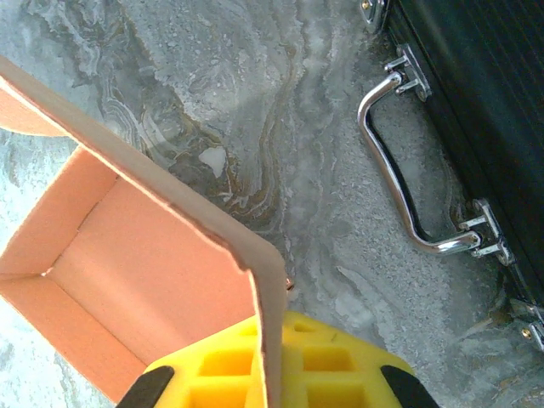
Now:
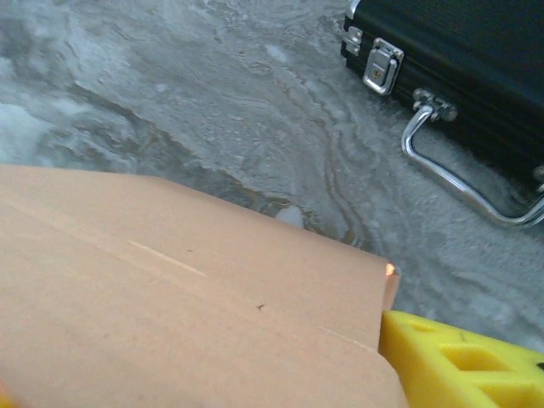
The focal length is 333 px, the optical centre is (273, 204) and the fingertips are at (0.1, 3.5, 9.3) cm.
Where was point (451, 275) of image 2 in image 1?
[334, 268]
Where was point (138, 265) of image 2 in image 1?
out of view
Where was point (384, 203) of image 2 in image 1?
[310, 173]
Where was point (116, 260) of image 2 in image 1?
out of view
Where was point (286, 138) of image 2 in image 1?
[246, 64]
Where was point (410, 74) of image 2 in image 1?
[397, 22]
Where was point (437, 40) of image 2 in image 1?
out of view
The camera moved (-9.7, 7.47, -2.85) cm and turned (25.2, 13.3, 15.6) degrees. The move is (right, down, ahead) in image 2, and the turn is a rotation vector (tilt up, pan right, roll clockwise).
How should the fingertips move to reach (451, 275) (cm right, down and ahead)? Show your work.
Same point in image 1: (334, 268)
Lens distortion: small
Corrected for the turn = (334, 268) rotated by (-25.2, -13.3, -15.6) degrees = (300, 428)
Shift in y = 428 - 275 = 153 px
Pixels from centre = 428 - 204 = 224 px
Depth = (focal length * move down - pixels from centre * move ahead) / shift = (333 * 7.47 - 224 * (-2.85)) / 153 = (2487.51 - (-638.4)) / 153 = 3125.91 / 153 = 20.4 cm
Right of the camera = (x - centre x) * depth / focal length = (451 - 273) * 20.4 / 333 = 10.9 cm
Down from the camera = (y - centre y) * depth / focal length = (275 - 204) * 20.4 / 333 = 4.3 cm
Offset = (right, down, depth) - fingertips = (10.9, 4.3, 20.4) - (0.1, 3.5, 9.3) = (10.8, 0.8, 11.1) cm
Between the fingers? no
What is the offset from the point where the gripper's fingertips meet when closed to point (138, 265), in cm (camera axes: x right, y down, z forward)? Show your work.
Same point in image 1: out of view, so can't triangulate
Depth by eye ~ 8.6 cm
Right of the camera = (x - centre x) * depth / focal length = (138 - 273) * 8.6 / 333 = -3.5 cm
Down from the camera = (y - centre y) * depth / focal length = (265 - 204) * 8.6 / 333 = 1.6 cm
Offset = (right, down, depth) - fingertips = (-3.5, 1.6, 8.6) - (0.1, 3.5, 9.3) = (-3.6, -1.9, -0.7) cm
Between the fingers? no
